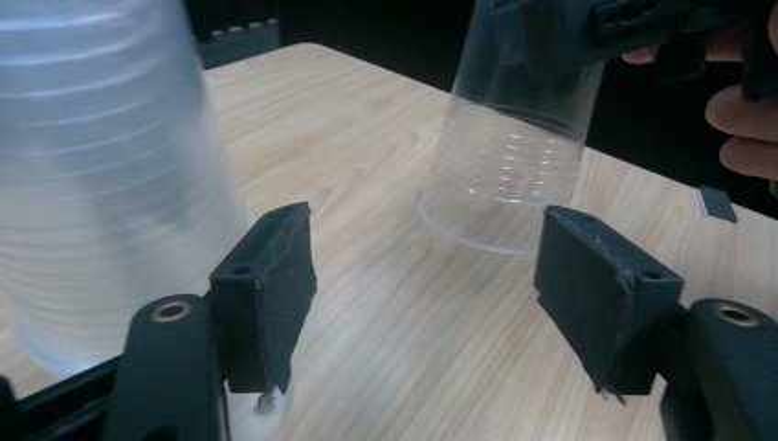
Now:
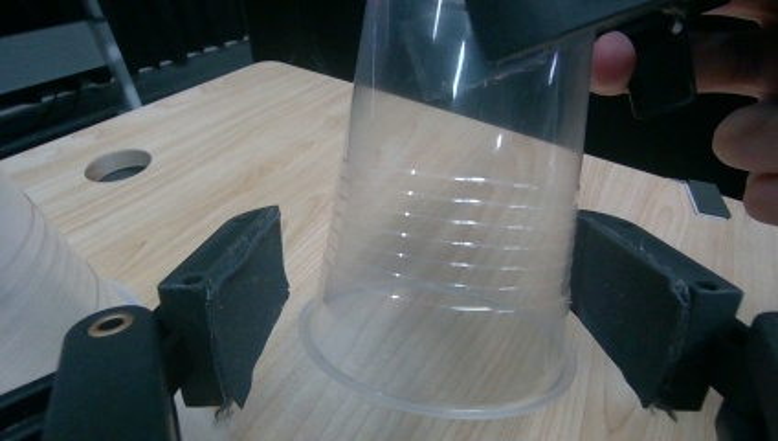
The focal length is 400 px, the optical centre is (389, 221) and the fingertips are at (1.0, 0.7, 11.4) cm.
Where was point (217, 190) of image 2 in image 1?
[267, 155]
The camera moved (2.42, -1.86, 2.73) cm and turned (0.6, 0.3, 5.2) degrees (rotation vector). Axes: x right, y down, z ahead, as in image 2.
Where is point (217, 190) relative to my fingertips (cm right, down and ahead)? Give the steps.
In image 1: (267, 155)
Lens distortion: small
With the camera's turn undone = (267, 155) rotated by (-0.6, -0.3, -5.2) degrees = (260, 171)
Shift in x = 260 − 217 = 43 px
Pixels from centre = 260 − 389 = -129 px
Depth = (focal length × move right − pixels from centre × move ahead) / shift = (400 × 2.42 − (-129) × 2.73) / 43 = (968 − (-352.17)) / 43 = 1320.17 / 43 = 30.7 cm
Right of the camera = (x − centre x) × depth / focal length = (217 − 389) × 30.7 / 400 = -13.2 cm
Down from the camera = (y − centre y) × depth / focal length = (190 − 221) × 30.7 / 400 = -2.4 cm
From the fingertips = (right, down, depth) − fingertips = (-13.2, -2.4, 30.7) − (1.0, 0.7, 11.4) = (-14.2, -3.1, 19.3) cm
Between the fingers? no
